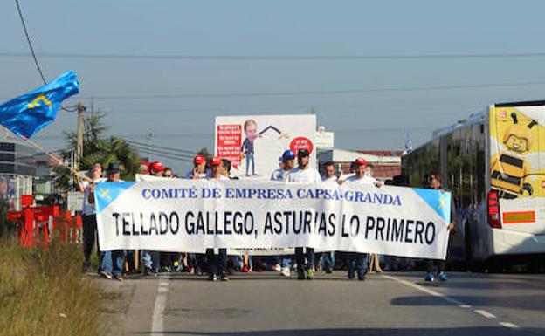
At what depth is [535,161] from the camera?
20953 mm

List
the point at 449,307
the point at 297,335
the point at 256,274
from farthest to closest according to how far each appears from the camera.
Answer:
the point at 256,274
the point at 449,307
the point at 297,335

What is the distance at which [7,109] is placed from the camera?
1833 cm

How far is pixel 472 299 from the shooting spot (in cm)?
1474

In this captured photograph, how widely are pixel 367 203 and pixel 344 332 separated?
6815 mm

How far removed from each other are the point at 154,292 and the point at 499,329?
212 inches

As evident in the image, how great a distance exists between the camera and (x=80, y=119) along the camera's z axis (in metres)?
64.0

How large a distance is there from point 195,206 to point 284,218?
1.34 meters

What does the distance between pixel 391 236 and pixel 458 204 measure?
6771 millimetres

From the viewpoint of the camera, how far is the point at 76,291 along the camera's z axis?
13.3m

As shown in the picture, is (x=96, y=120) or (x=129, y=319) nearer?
(x=129, y=319)

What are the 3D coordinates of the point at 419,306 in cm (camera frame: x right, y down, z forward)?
(170, 160, 1373)

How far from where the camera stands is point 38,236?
54.1 ft

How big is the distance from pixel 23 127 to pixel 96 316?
6.96m

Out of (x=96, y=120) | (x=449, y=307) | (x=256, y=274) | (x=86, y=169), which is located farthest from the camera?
(x=96, y=120)

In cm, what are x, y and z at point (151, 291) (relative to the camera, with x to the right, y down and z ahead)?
(-160, 163, 1574)

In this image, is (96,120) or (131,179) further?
(96,120)

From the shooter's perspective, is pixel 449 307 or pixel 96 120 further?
pixel 96 120

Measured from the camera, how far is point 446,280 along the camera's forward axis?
1805 cm

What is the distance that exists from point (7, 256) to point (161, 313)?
14.5ft

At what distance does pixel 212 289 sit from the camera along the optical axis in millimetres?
16047

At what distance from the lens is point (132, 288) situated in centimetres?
1619

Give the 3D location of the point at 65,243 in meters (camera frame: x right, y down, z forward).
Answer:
(-2.71, 0.98, 15.58)
